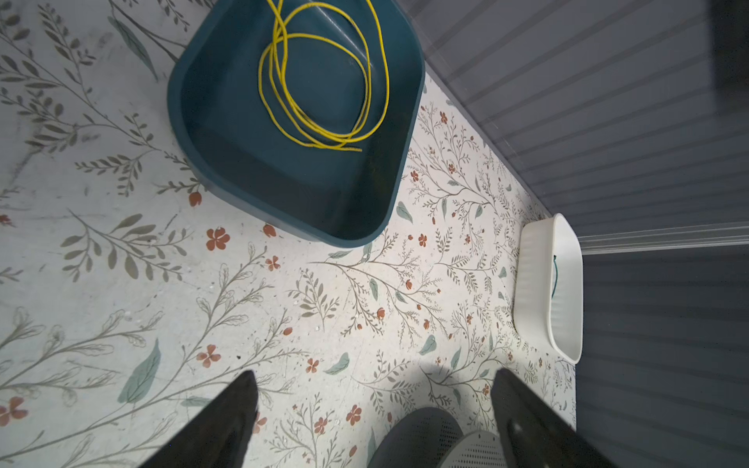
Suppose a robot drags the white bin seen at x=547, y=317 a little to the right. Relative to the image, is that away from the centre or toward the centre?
Away from the centre.
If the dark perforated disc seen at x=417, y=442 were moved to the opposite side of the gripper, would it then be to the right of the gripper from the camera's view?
No.
